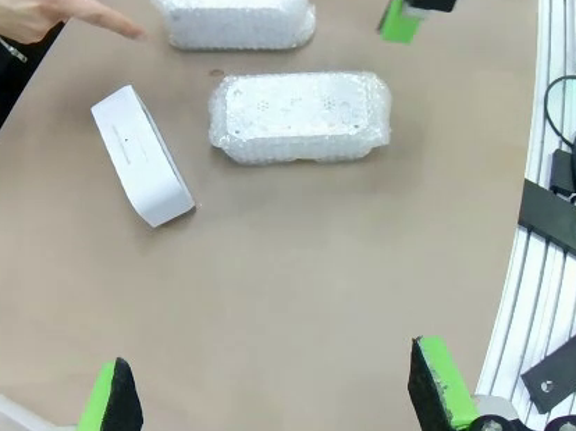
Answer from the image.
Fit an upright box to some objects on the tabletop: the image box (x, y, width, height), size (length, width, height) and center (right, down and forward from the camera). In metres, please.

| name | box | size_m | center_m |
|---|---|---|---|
| white cardboard box | [92, 85, 103, 142] | [0.133, 0.052, 0.071] | [-0.139, -0.053, 0.480] |
| bubble-wrapped package | [209, 72, 182, 92] | [0.176, 0.080, 0.052] | [0.014, -0.091, 0.496] |

